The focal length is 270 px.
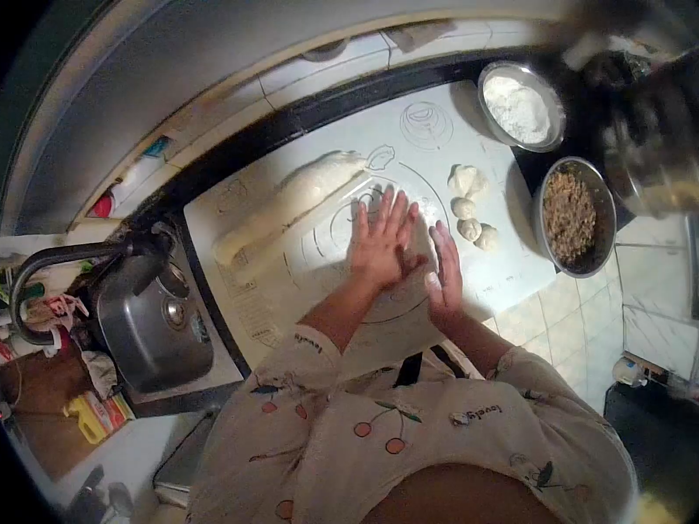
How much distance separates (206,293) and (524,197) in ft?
2.145

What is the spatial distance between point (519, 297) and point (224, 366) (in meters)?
0.616

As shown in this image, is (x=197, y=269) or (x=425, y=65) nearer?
(x=425, y=65)

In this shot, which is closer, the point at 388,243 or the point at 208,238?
the point at 388,243

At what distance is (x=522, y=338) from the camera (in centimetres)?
122.8

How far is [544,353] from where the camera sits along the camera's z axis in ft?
3.912

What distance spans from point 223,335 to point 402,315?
35.9 cm

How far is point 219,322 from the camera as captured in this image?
1.617ft

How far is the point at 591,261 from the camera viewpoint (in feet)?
1.209

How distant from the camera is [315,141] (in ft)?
1.465

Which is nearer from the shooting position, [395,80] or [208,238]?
[395,80]

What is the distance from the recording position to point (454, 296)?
0.344 metres

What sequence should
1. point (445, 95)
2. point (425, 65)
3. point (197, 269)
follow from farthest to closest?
1. point (197, 269)
2. point (445, 95)
3. point (425, 65)

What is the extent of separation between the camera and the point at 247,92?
324 millimetres

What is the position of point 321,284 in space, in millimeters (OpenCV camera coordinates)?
(-49, 40, 469)

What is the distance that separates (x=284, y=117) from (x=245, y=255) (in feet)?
0.828

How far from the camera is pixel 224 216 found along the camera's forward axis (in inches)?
18.25

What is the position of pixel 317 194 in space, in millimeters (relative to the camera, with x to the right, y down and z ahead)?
(-54, -109, 424)

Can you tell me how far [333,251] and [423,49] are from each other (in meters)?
0.378

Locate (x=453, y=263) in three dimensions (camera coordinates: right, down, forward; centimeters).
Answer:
(14.1, 0.2, 34.7)

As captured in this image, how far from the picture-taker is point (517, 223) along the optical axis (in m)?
0.429

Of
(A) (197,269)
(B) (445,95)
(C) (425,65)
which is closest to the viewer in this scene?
(C) (425,65)

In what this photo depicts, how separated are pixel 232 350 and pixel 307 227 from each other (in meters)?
0.295
